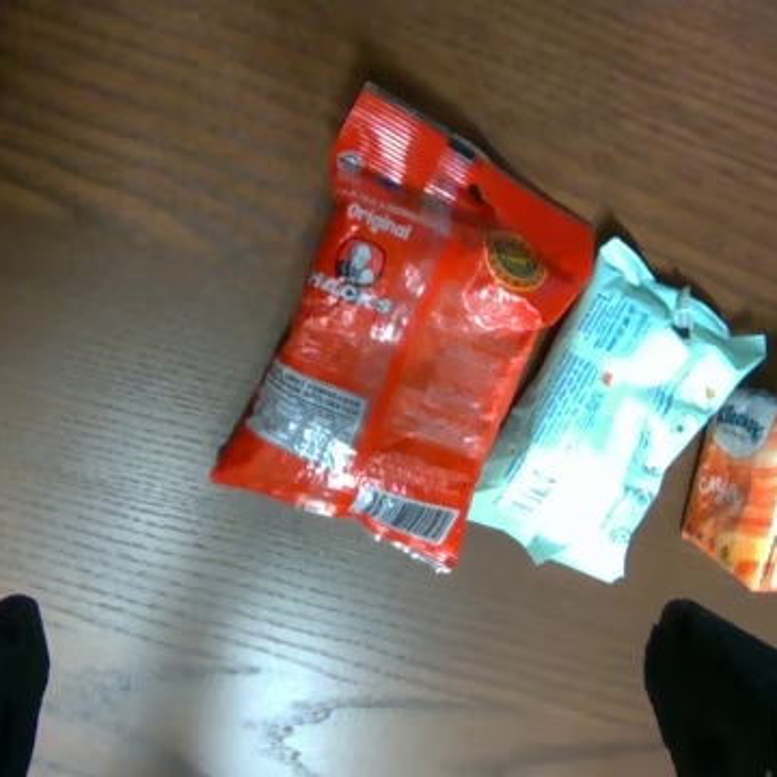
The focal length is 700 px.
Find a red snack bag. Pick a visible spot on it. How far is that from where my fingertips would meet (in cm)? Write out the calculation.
Where the fingertips would meet: at (333, 637), depth ≈ 9.5 cm
Red snack bag: at (454, 257), depth ≈ 25.8 cm
Forward = object depth − fingertip depth = 25.8 − 9.5 = 16.3 cm
Right of the fingertips ≈ 4.3 cm
Down from the fingertips ≈ -8.2 cm
Total distance = √(forward² + right² + down²) = √(16.3² + 4.3² + (-8.2)²) = 18.7 cm
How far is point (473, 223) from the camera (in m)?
0.27
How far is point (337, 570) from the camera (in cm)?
31.9
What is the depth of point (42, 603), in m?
0.31
